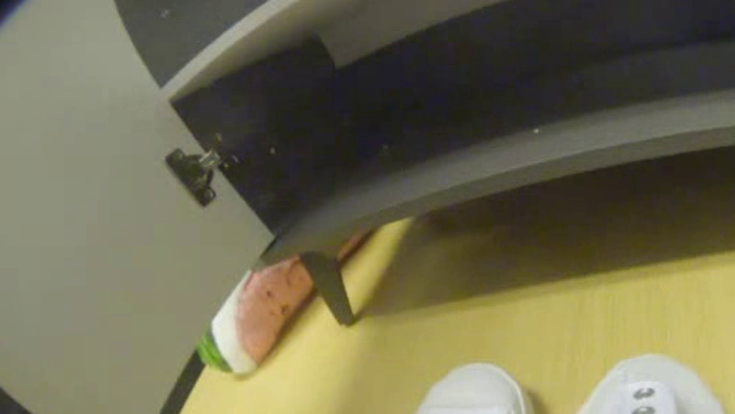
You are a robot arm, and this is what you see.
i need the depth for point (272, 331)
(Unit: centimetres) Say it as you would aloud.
forty-nine centimetres

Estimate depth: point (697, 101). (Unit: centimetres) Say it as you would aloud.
twenty-five centimetres

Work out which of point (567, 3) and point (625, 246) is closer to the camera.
point (625, 246)

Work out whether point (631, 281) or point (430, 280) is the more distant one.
point (430, 280)

